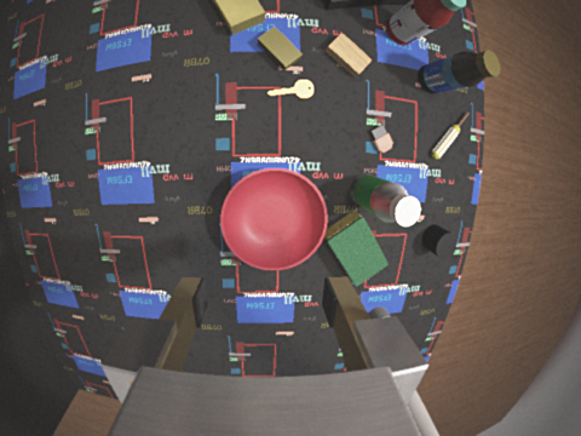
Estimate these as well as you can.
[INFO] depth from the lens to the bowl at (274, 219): 34.6 cm
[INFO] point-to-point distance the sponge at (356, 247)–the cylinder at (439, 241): 13.5 cm
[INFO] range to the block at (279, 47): 27.1 cm
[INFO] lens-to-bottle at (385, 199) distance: 26.2 cm
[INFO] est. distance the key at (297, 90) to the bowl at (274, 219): 17.0 cm
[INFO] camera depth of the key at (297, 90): 30.3 cm
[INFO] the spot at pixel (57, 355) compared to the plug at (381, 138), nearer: the plug at (381, 138)
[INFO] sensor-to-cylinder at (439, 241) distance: 34.6 cm
